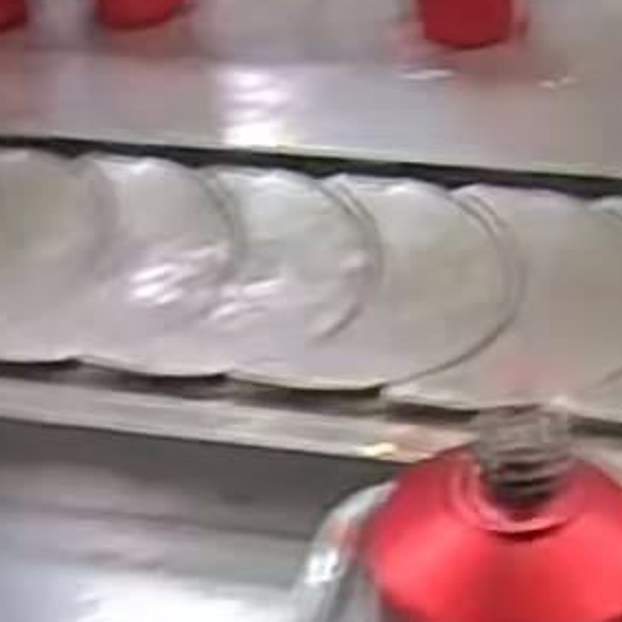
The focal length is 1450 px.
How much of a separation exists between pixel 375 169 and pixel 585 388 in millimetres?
212

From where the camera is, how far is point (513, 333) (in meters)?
0.720

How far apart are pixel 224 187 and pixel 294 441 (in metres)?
0.215

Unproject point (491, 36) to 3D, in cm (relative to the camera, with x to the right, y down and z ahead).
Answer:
(11.7, -17.7, 95.0)

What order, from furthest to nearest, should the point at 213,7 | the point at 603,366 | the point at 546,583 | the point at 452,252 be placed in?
the point at 213,7
the point at 452,252
the point at 603,366
the point at 546,583

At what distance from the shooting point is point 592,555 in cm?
39.2

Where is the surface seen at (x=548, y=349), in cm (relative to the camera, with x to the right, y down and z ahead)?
(11.7, 1.9, 71.3)

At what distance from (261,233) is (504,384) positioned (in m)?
0.178

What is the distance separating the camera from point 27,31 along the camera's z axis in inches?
41.25

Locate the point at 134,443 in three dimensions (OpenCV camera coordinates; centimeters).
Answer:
(-8.3, 6.3, 70.2)

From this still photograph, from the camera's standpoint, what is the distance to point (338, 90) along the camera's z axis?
0.939m

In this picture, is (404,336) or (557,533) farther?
(404,336)

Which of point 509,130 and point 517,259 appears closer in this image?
point 517,259

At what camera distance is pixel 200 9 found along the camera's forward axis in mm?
1034

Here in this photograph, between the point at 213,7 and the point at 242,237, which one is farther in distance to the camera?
the point at 213,7

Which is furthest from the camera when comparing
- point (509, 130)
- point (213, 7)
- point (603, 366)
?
point (213, 7)

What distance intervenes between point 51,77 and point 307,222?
0.847 feet

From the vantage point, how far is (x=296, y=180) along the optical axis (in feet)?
2.766

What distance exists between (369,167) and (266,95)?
12.9 cm

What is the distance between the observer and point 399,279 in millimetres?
761

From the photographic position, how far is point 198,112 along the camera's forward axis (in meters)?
0.933

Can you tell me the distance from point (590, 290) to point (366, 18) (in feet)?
1.080

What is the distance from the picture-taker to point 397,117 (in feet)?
2.977
